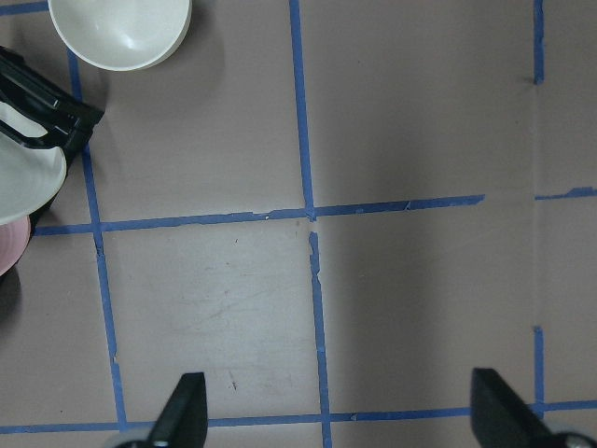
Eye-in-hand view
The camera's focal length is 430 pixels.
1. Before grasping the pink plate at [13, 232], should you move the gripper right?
no
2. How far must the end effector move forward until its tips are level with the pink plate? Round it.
28 cm
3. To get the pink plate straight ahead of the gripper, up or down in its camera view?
up
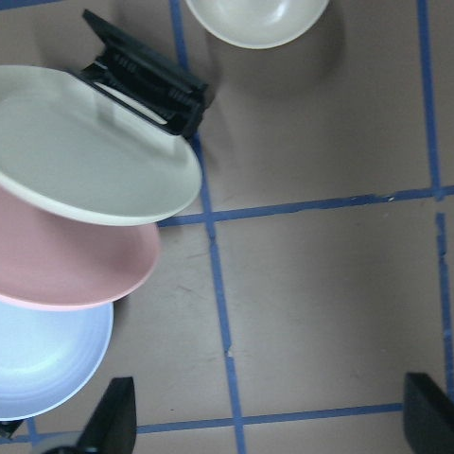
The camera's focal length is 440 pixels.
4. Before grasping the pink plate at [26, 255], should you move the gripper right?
no
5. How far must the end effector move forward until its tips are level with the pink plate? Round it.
20 cm
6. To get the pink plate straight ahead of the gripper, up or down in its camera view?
up
